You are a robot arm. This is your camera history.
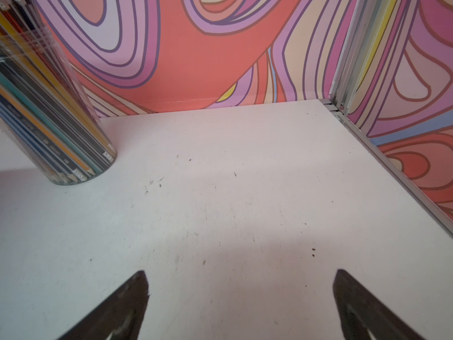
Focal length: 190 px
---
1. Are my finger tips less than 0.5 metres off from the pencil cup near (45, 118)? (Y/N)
Y
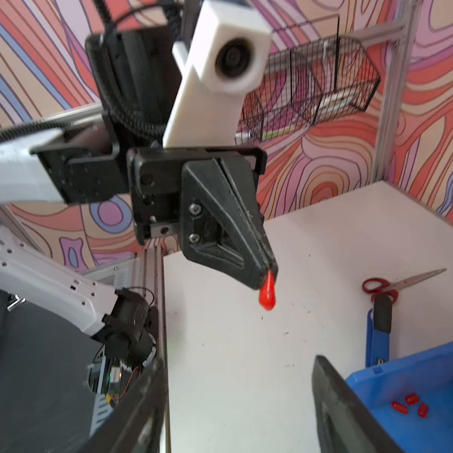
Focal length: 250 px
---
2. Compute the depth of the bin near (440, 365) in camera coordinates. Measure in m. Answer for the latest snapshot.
0.333 metres
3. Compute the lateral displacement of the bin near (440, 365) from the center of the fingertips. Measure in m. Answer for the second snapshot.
Right 0.260 metres
